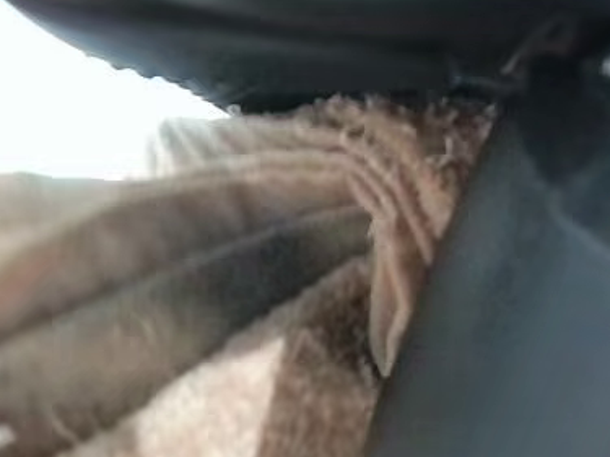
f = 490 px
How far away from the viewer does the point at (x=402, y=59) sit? 58 millimetres.
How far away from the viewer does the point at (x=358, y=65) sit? 60 millimetres.
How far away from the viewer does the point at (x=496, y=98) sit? 58 millimetres.
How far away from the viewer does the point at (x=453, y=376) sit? 57 millimetres.
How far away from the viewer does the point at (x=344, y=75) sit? 63 millimetres.
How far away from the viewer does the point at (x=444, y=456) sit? 58 millimetres.
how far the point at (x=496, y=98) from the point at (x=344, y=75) 19 millimetres.
